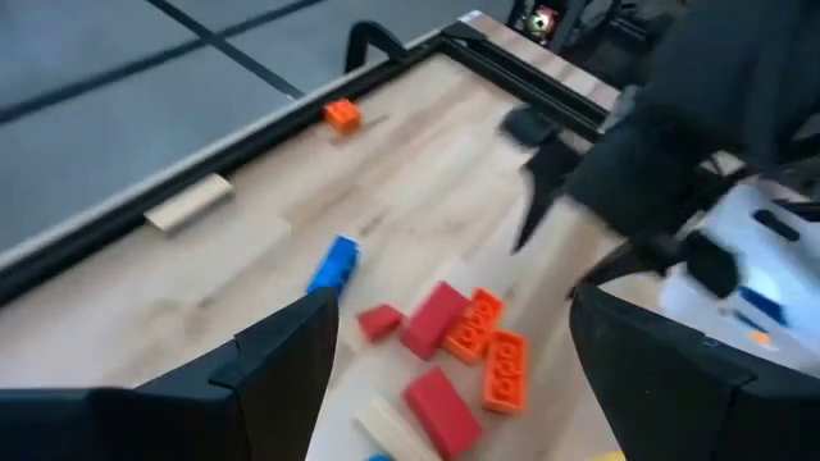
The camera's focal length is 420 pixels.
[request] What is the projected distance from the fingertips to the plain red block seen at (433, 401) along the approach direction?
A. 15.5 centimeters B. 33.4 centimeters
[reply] A
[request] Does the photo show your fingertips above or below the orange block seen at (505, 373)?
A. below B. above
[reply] B
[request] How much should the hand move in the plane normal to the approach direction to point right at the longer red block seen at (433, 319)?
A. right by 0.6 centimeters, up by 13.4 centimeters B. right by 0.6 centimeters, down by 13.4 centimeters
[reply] B
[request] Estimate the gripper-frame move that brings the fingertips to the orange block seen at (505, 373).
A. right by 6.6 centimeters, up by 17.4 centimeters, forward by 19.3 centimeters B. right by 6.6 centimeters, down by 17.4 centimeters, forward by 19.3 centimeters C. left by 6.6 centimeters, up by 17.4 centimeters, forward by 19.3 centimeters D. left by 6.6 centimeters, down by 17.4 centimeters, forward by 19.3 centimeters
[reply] B
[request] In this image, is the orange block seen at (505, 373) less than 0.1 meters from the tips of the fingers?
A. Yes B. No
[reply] B
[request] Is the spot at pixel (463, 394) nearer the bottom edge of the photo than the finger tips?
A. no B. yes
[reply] B
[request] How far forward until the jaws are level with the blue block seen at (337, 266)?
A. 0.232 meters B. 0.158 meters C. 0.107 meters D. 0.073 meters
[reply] A
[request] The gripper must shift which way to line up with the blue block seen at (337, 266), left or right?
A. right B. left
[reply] B
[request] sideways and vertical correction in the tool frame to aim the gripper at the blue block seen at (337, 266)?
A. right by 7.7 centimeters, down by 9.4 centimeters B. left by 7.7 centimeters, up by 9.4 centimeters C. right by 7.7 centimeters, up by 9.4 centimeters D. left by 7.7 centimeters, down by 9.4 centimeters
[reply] D
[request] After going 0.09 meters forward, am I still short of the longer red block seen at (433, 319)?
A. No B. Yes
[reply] B
